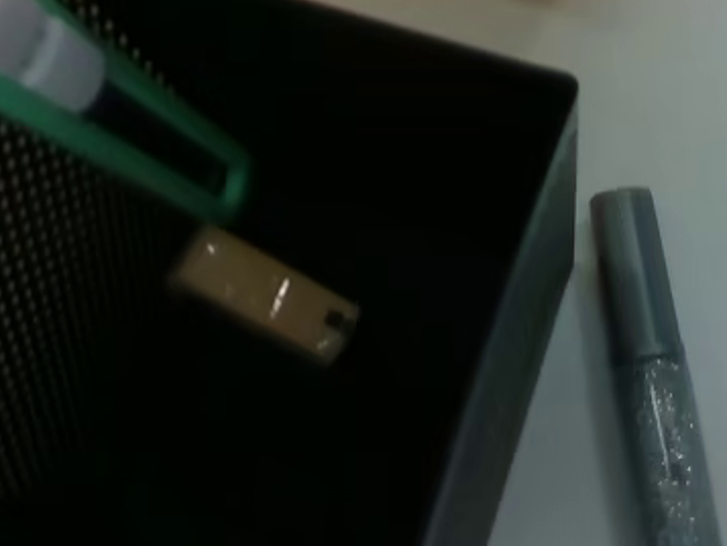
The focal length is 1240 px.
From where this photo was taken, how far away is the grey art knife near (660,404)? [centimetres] 22.4 cm
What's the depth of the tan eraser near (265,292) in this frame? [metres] 0.217 m
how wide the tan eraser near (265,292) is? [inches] 0.5 in
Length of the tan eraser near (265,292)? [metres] 0.032 m
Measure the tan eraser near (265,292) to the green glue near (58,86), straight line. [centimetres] 6.3 cm
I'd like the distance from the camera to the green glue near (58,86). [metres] 0.166 m
